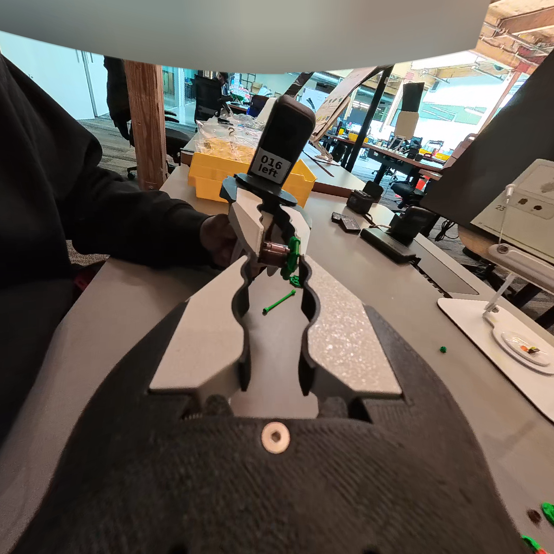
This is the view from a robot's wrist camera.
### Ranking the yellow bin at <209, 177> and the green rod at <278, 301> by distance from the camera, which comes out farther? Reply in plain English.
My answer is the yellow bin.

### Camera-to-spot at pixel <147, 540> range? (Unit: centimetres) Reply in plain English.
It's 3.8 cm away.

### Which is closer: the spot at pixel <77, 113>, the white stand at <479, 323>? Reply in plain English.
The white stand at <479, 323>, by the look of it.

### Measure how far the white stand at <479, 323> and the green rod at <278, 301> are from each other. (Unit: centimetres) Reply in plain English.
Close to 35.4 cm.

### Can you tell me whether the spot at pixel <541, 110> or the spot at pixel <85, 369> is closer to the camera? Reply in plain English.
The spot at pixel <85, 369> is nearer the lens.

### Compute the depth of the spot at pixel <254, 331> in camera coordinates. (Unit: centimetres) Reply in plain English.
Maybe 28.2 cm.

